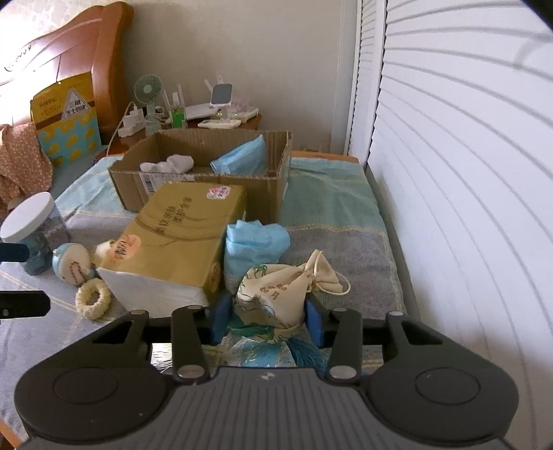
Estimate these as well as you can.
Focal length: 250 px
In three-dimensional space, how far apart are the blue mask at (242, 159) and the printed drawstring pouch at (277, 291)?
[A] 800 mm
[B] 1515 mm
[C] 223 mm
[D] 422 mm
Answer: C
Which one is closer to the lens, the point at (460, 115) or the printed drawstring pouch at (277, 291), in this image?
[A] the point at (460, 115)
[B] the printed drawstring pouch at (277, 291)
Answer: B
Need depth of the folded blue cloth at (256, 246) from the camera.
[A] 191 mm
[B] 376 mm
[C] 736 mm
[D] 98 mm
Answer: A
Which of these is closer to the viewer: the blue mask at (242, 159) or the point at (408, 199)?
[A] the blue mask at (242, 159)
[B] the point at (408, 199)
Answer: B
Pick the farther one: the point at (189, 340) or the point at (187, 59).
[A] the point at (187, 59)
[B] the point at (189, 340)
Answer: A
how far is the point at (187, 59) from the folded blue cloth at (256, 246) in real life
[A] 1577 mm
[B] 955 mm
Answer: B
the depth at the point at (381, 102)?
[A] 360 mm
[B] 536 mm
Answer: A
